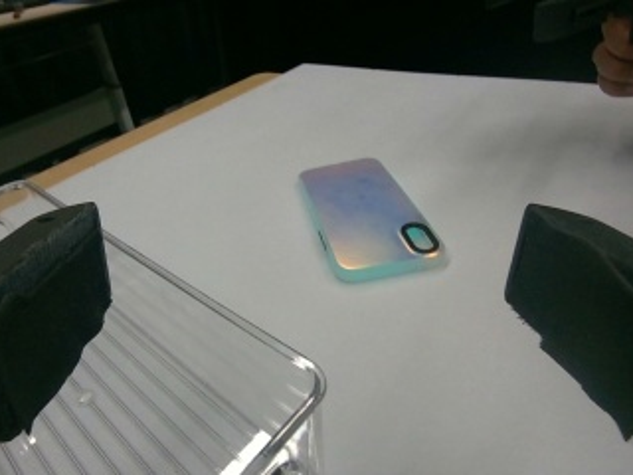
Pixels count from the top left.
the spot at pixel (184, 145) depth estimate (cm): 48.0
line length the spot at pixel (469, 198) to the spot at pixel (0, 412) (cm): 34.0
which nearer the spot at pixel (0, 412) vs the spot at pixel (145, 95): spot at pixel (0, 412)
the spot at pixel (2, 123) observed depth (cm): 156.0
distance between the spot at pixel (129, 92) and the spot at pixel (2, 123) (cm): 71.0
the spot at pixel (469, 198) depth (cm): 35.0
